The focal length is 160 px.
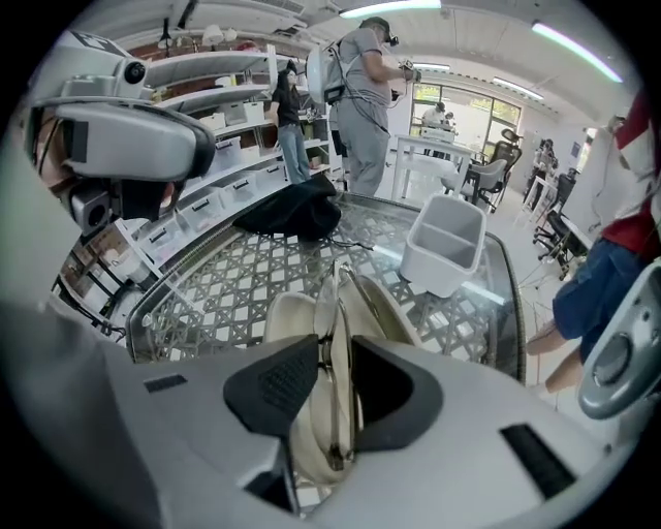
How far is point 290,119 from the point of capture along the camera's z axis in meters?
1.339

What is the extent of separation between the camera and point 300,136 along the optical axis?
1569 mm

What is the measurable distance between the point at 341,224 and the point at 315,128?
276.6 cm

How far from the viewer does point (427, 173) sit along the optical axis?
1.035 metres

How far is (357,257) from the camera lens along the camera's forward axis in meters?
0.267

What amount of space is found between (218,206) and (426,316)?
6.090ft

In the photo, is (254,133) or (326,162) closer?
(254,133)

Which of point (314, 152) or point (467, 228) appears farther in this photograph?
point (314, 152)

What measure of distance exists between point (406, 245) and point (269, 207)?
308 mm

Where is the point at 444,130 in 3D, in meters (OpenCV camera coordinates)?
(0.875, -1.038, 0.876)

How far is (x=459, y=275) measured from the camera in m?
0.149

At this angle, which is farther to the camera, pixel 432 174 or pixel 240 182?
pixel 240 182

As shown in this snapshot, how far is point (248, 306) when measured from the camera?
210 millimetres

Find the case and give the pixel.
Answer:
[286, 321]

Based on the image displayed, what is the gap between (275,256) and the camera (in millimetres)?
280

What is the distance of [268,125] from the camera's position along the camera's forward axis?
63.48 inches

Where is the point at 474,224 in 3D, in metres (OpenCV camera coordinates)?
(0.212, -0.053, 0.188)

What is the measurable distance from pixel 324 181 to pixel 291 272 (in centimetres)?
24.5
